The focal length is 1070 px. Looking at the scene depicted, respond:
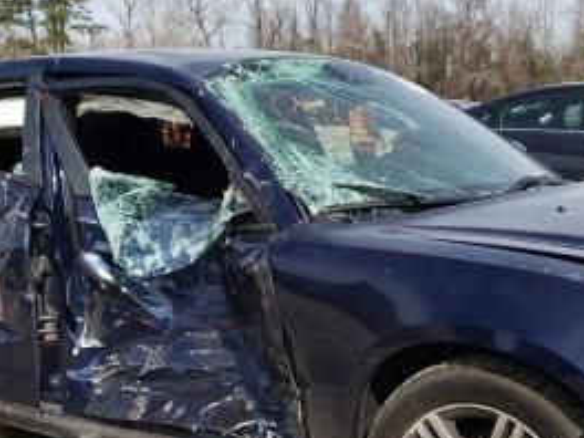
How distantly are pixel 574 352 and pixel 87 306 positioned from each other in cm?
178

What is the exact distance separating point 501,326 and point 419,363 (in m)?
0.36

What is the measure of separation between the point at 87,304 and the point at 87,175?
1.47 feet

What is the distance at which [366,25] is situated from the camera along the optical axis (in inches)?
1937

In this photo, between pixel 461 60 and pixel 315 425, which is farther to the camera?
pixel 461 60

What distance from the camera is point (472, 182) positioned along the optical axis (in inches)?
140

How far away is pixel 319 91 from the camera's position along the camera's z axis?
12.1ft

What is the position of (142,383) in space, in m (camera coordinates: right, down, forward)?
(-0.48, 0.54, 3.47)

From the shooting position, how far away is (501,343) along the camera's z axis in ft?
8.30

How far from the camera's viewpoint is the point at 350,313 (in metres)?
2.84

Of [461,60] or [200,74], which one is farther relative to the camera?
[461,60]

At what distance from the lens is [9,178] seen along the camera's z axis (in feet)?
12.7

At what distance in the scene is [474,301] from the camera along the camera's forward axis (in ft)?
8.52

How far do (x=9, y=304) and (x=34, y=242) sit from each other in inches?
9.8

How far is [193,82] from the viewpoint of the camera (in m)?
3.48

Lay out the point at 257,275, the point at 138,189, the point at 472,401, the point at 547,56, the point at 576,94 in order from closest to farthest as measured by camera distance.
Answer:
1. the point at 472,401
2. the point at 257,275
3. the point at 138,189
4. the point at 576,94
5. the point at 547,56

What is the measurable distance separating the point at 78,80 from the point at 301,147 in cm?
90

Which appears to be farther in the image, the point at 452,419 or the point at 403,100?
the point at 403,100

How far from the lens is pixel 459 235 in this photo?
2883 millimetres

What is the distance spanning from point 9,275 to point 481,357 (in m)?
1.85

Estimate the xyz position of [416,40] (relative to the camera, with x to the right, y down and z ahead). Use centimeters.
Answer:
(551, -775, 4774)

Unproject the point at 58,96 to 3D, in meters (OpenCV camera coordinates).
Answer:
(-0.80, -0.42, 3.82)

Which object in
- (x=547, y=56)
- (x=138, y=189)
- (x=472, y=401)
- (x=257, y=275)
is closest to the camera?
(x=472, y=401)
